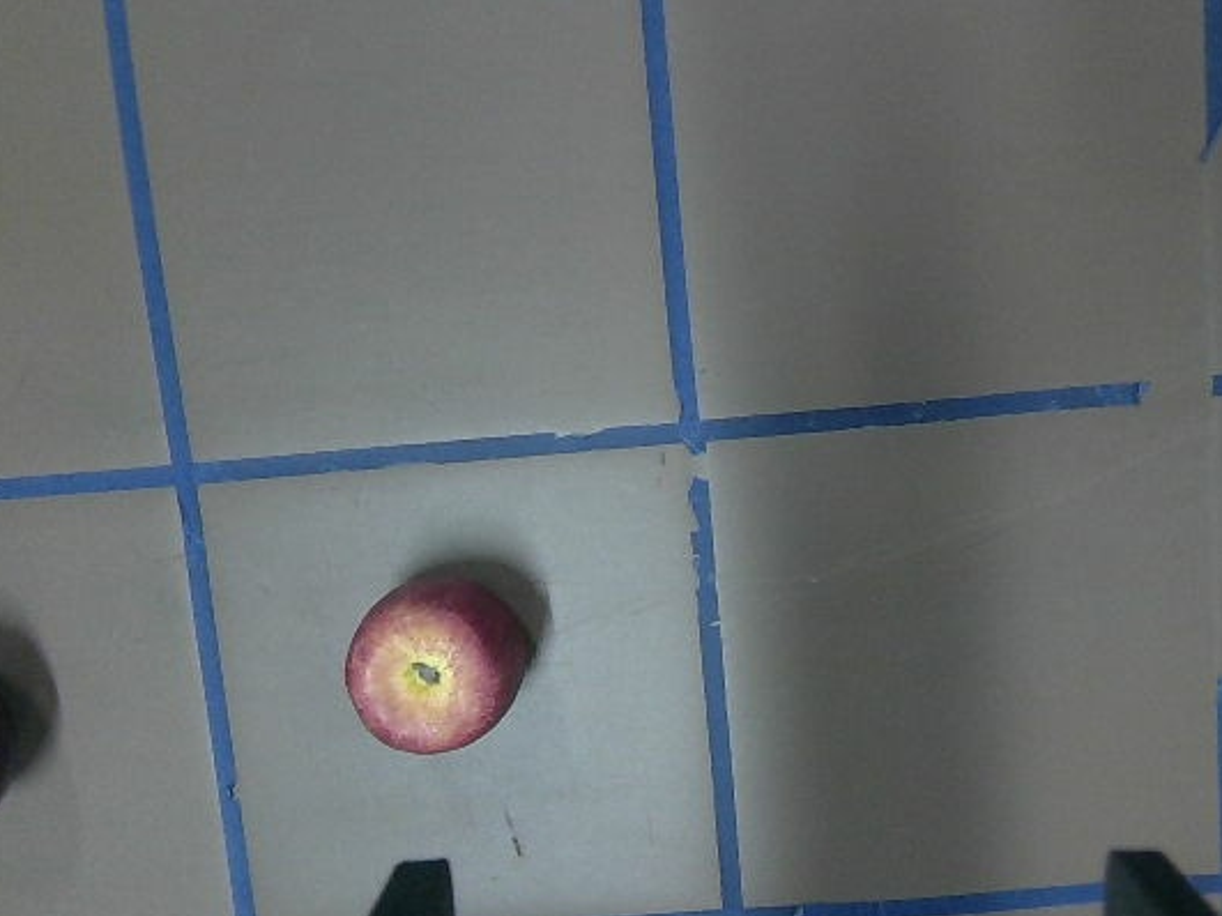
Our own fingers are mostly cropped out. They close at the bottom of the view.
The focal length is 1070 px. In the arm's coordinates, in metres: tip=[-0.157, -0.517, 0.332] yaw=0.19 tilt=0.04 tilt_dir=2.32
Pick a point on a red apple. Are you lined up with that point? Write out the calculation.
Red apple: at (440, 652)
Going straight down, the gripper lands at: (736, 557)
Offset right in the picture ≈ -0.125 m
Offset up in the picture ≈ -0.029 m
Picture right, in the arm's axes = (cos(yaw), sin(yaw)) = (cos(0.19), sin(0.19)) = (0.982, 0.189)
Picture up, in the arm's axes = (-sin(yaw), cos(yaw)) = (-0.189, 0.982)
Move = offset right × picture right + offset up × picture up = -0.125 × (0.982, 0.189) + (-0.029) × (-0.189, 0.982) = (-0.117, -0.052) m
Goal = tip + move = (-0.157, -0.517) + (-0.117, -0.052) = (-0.274, -0.569) m
Length of the move = √((-0.117)² + (-0.052)²) = 0.128 m
Lined up (within 0.02 m)? 0.128 ≥ 0.02, so no
